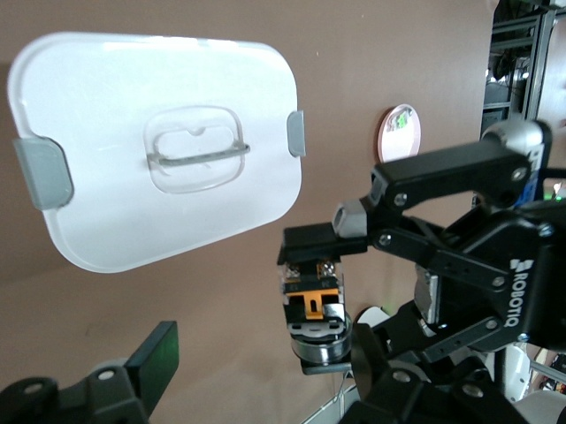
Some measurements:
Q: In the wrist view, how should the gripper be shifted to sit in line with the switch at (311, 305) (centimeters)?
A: right 2.2 and up 2.1
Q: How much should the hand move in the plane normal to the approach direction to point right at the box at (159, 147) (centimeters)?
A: left 12.6 and up 11.8
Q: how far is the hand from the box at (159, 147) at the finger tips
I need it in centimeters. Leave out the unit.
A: 27.7
